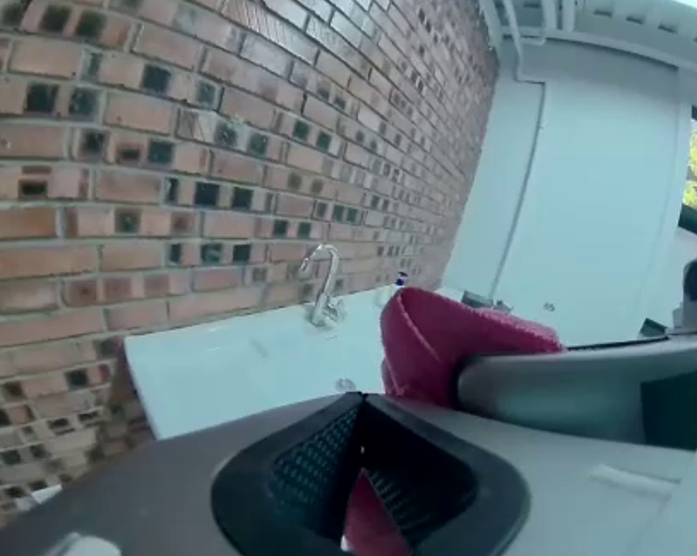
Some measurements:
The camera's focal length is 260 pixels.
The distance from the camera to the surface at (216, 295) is 54.8cm.
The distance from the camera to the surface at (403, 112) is 78.3cm.
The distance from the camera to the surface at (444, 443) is 6.7cm.
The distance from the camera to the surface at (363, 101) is 64.0cm.
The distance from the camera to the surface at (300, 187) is 61.1cm.
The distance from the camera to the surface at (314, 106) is 53.9cm.
